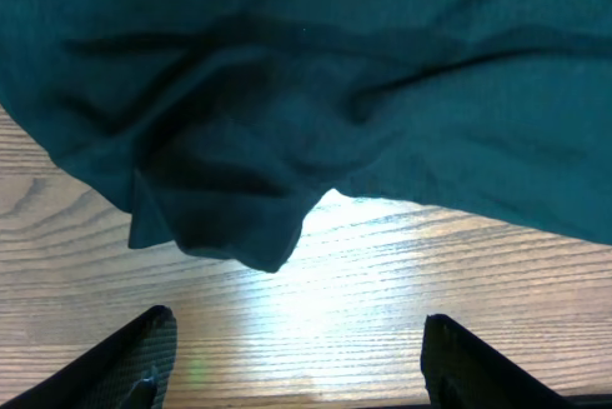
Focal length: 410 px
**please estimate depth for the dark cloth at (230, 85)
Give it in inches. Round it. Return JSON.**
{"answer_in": 7}

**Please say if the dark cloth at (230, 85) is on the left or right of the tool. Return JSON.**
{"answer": "left"}

